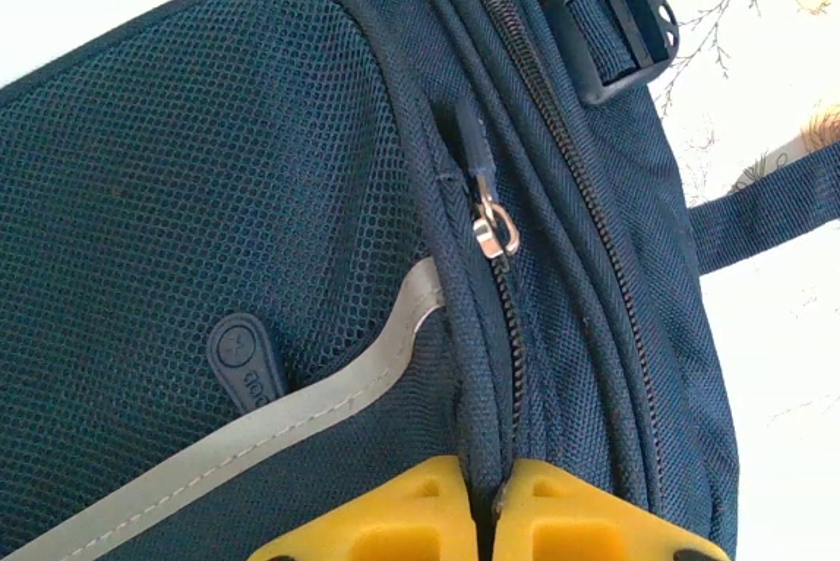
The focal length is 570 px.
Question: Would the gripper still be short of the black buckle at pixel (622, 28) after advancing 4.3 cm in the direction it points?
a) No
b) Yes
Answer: b

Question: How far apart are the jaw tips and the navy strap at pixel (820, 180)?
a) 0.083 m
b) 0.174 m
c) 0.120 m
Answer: b

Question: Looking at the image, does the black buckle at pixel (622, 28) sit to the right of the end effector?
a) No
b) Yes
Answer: b

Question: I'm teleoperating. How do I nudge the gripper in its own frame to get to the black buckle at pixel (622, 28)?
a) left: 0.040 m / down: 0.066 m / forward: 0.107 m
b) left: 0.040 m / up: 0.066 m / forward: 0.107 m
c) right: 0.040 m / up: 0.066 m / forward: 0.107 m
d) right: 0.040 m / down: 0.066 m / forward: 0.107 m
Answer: c

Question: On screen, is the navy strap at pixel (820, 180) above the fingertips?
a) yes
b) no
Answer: a

